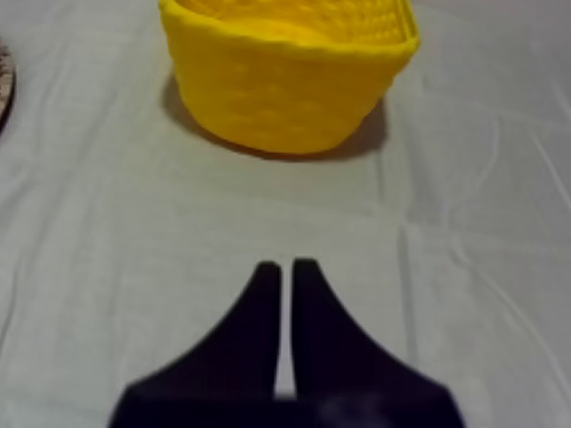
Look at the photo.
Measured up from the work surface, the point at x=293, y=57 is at 96 millimetres.
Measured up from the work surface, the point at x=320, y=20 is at 20 millimetres.
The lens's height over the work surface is 263 millimetres.
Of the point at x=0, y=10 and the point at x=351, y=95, the point at x=0, y=10 is lower.
